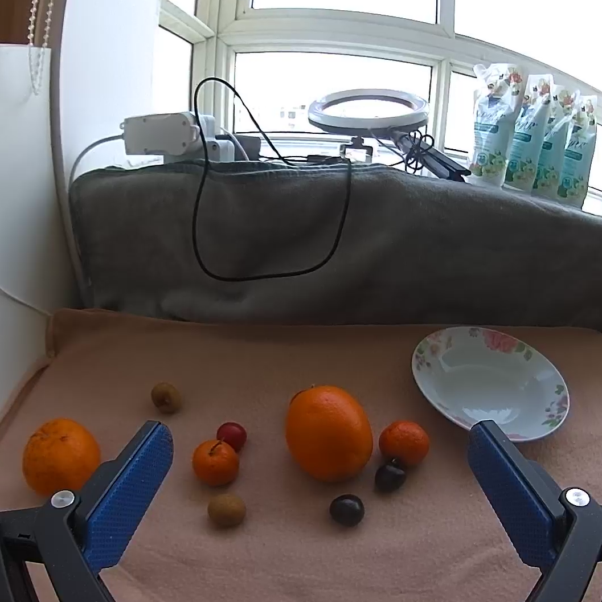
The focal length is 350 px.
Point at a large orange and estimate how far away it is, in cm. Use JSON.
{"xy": [328, 432], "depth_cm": 23.9}
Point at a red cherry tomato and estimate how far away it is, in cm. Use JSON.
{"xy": [230, 432], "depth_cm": 27.4}
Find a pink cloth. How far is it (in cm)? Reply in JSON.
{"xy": [411, 594], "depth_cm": 17.4}
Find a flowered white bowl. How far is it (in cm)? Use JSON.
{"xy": [477, 373], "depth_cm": 36.5}
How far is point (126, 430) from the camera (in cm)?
27.9
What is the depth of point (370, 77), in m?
0.904
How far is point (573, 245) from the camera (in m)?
0.373
